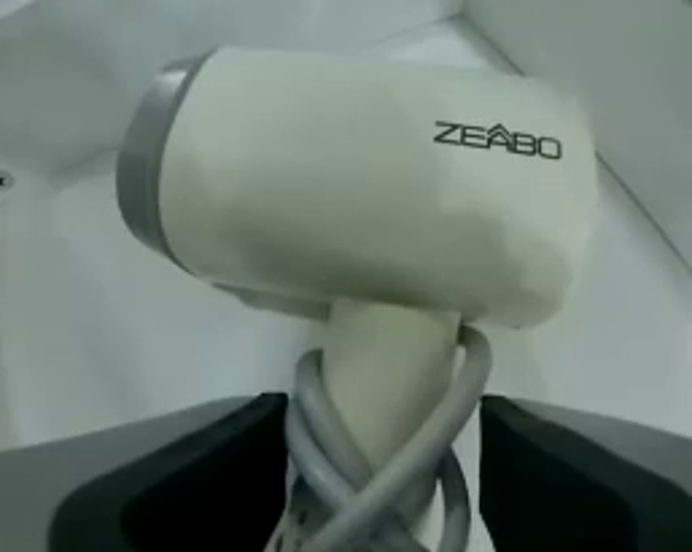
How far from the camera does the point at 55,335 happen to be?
0.145m

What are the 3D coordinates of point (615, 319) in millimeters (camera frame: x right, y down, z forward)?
(103, 20, 140)

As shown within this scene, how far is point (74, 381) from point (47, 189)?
0.089 meters

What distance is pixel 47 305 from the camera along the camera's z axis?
149 millimetres

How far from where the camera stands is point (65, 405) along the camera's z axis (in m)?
0.138

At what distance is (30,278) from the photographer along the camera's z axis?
15.2 cm

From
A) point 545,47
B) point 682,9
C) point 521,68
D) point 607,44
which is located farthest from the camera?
point 521,68

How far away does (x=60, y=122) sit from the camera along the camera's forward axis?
0.143 meters

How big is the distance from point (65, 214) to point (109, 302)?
0.049m

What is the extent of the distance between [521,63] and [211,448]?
0.632 feet

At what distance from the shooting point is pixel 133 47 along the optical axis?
0.131 m

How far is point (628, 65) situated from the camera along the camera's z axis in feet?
0.363

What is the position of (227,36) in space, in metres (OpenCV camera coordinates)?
(-0.050, -0.096, 0.144)

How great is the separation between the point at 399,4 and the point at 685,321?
188mm

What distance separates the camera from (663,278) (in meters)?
0.140

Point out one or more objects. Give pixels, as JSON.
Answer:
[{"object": "cream plastic hair dryer", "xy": [372, 189]}]

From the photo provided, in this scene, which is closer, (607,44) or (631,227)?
(607,44)

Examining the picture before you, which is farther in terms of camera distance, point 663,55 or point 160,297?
point 160,297
